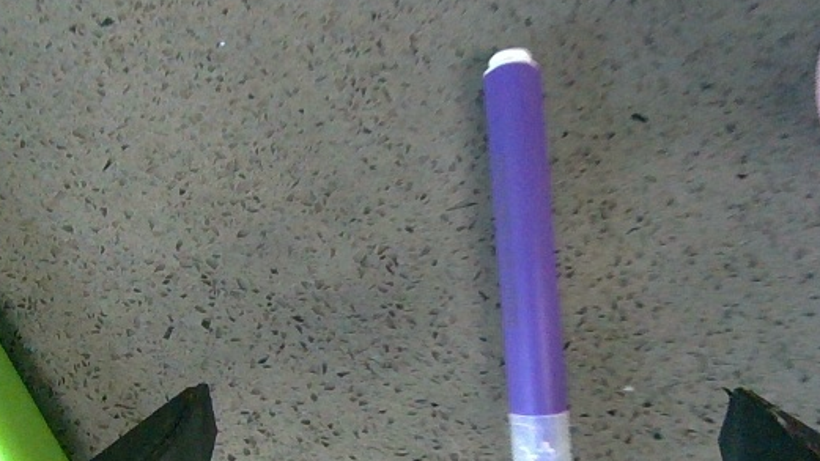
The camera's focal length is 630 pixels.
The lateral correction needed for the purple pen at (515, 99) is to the right.
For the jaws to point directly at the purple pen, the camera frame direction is up.
